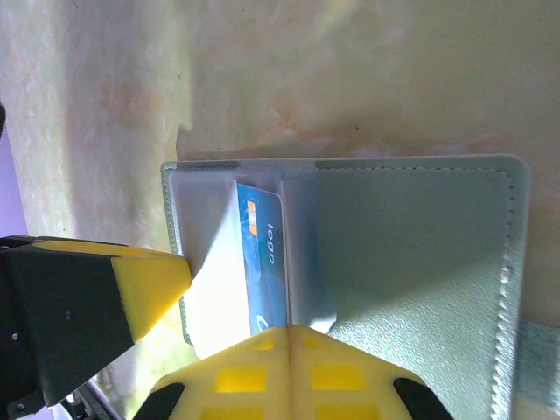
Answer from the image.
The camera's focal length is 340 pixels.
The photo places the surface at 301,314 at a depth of 12.2 cm.
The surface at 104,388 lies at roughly 36.3 cm from the camera.
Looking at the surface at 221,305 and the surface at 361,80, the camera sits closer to the surface at 361,80.
